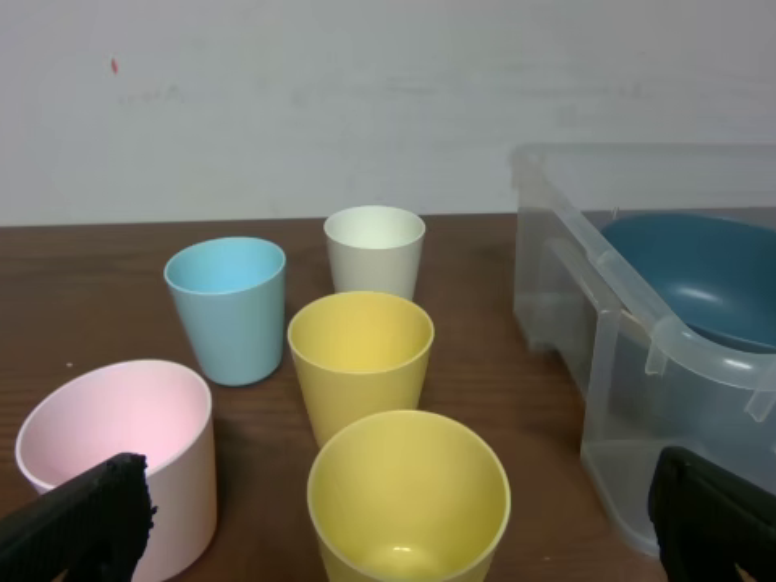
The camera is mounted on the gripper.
(1) If the gripper were directly over the yellow cup at pixel [359, 333] but should be over the pink cup at pixel [133, 406], which way should it shift to correct the error, right or left?
Solution: left
(2) If x runs from the photo's left edge rightward, is the yellow cup at pixel [359, 333]'s x minus the pink cup at pixel [133, 406]'s x negative?
Solution: no
(3) If you had to point to where the light blue cup at pixel [227, 274] is, would you point right or left of centre?
Solution: left
(4) With y measured upward from the image's bottom edge, is the y of the pink cup at pixel [133, 406] less than the y of the light blue cup at pixel [227, 274]?
Solution: yes
(5) To slip past the light blue cup at pixel [227, 274] without contact, should the gripper travel along the right or left part of the frame?
Solution: right
